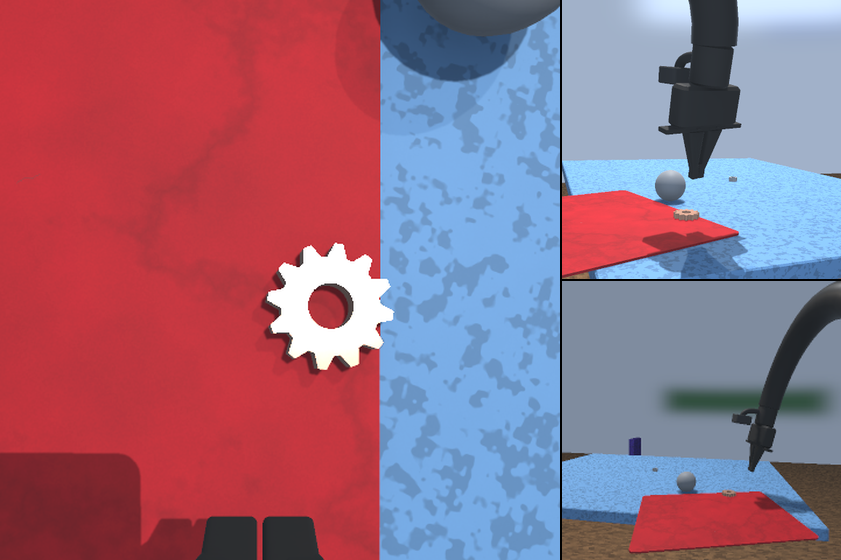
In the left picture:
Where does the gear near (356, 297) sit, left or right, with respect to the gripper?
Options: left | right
right
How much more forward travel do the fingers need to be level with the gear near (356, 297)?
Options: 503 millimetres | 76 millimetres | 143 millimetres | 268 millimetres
76 millimetres
